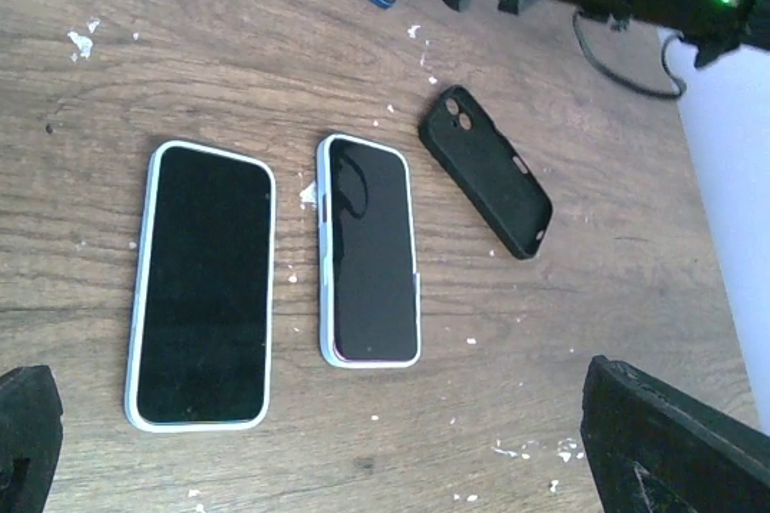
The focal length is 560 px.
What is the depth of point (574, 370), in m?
0.479
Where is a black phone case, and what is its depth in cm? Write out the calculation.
Position in the image: (478, 158)
Opposite edges: (434, 102), (543, 238)
Apparent span = √((543 - 434)² + (238 - 102)²) = 174 px
Physical span ≈ 15.5 cm
Distance = focal length × physical span / apparent span = 560 × 15.5 / 174 = 49.9 cm
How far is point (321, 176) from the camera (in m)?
0.373
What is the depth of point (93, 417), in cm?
26.5
